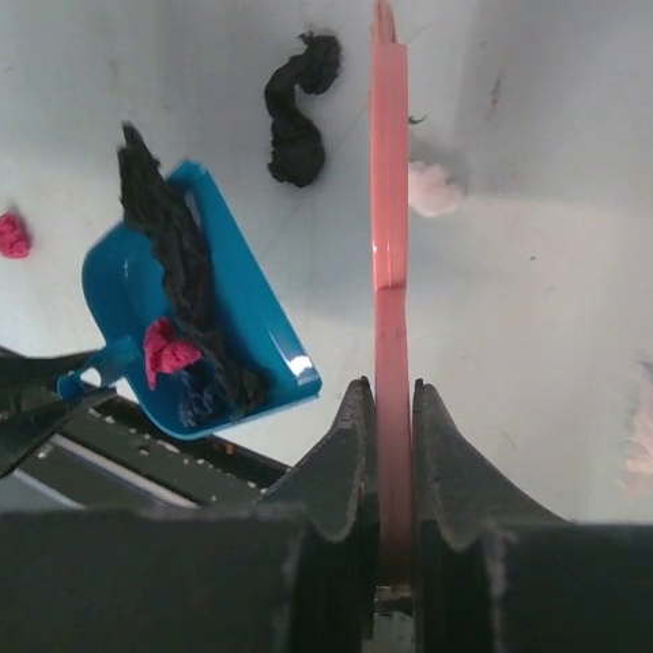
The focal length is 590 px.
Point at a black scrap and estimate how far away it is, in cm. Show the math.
Position in the image: (157, 214)
Opposite edges: (163, 280), (209, 256)
Span in pixels = sqrt((209 - 163)^2 + (280 - 256)^2) = 52 px
True span: about 2.6 cm
Distance = focal length * true span / span in pixels = 590 * 2.6 / 52 = 29.5 cm
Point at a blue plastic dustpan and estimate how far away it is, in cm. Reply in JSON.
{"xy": [125, 295], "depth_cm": 33.7}
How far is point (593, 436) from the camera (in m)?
0.32
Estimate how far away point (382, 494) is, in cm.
8.4
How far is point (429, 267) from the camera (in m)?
0.34
